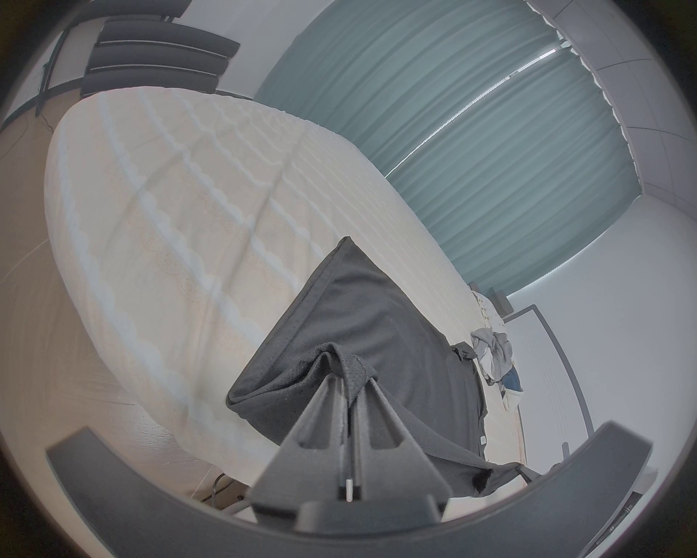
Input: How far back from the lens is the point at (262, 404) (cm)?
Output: 10.3 cm or so.
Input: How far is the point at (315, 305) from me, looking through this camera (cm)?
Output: Looks like 20.5 cm.
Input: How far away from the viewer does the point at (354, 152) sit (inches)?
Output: It's about 38.3 in away.
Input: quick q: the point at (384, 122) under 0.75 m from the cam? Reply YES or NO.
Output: NO.
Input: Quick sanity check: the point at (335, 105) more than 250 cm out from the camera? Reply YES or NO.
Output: NO.
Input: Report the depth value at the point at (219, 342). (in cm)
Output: Looks like 12.4 cm.
